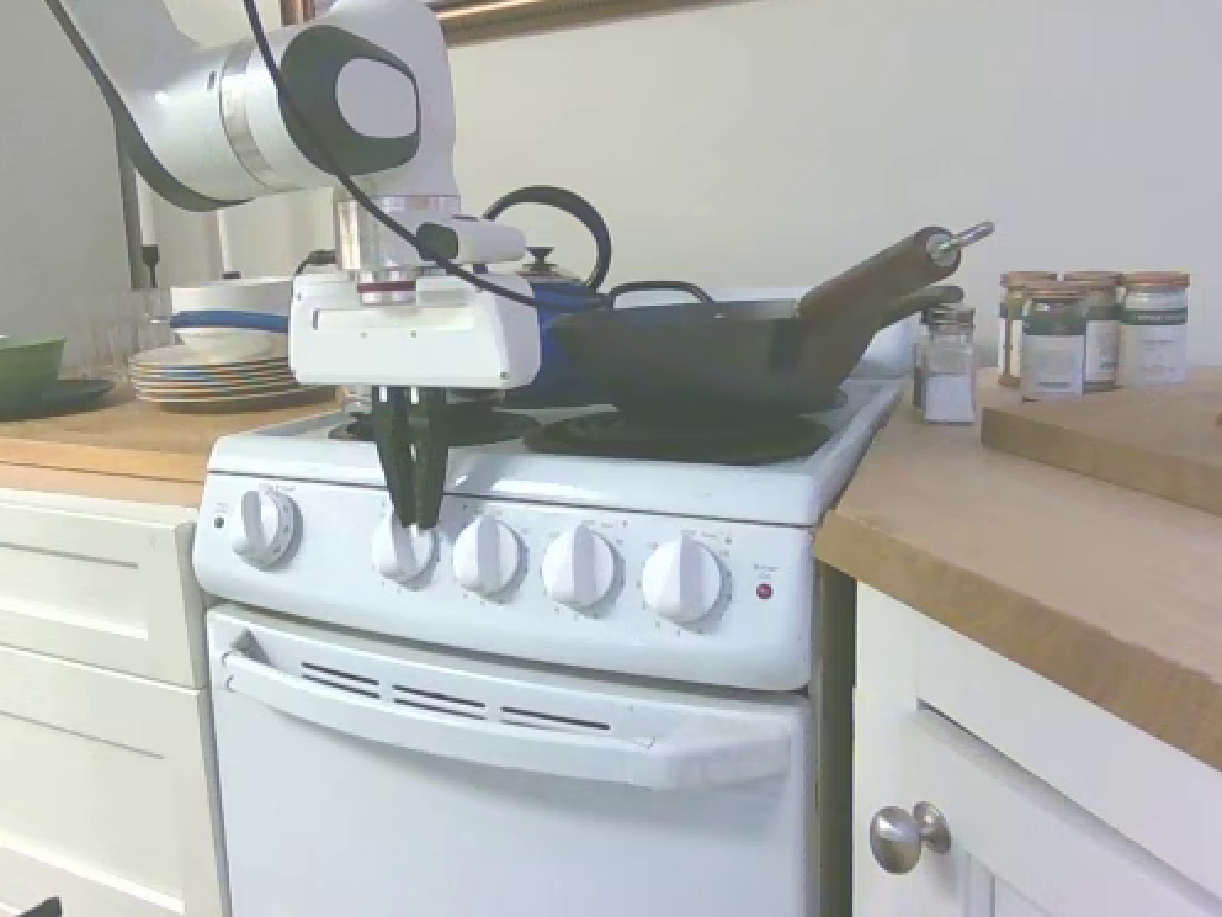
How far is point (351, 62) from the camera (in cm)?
54.7
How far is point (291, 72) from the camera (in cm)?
53.1
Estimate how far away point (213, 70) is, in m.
0.562
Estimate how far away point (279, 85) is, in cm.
53.0
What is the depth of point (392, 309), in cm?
65.5
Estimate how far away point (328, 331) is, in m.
0.688
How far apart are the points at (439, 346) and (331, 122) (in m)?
0.162
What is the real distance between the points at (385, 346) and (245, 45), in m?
0.209
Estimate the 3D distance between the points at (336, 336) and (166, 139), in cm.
17.4
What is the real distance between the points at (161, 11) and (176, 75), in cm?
4.4
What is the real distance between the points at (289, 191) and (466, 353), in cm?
14.7
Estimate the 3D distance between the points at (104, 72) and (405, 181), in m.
0.187
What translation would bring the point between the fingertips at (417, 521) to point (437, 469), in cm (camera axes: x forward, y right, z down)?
-0.7, 1.4, -3.7
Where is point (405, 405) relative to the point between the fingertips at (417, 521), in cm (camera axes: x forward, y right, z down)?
-1.8, -0.7, -8.2
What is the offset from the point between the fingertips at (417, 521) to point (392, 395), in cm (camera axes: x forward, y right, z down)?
-1.2, -1.6, -8.8
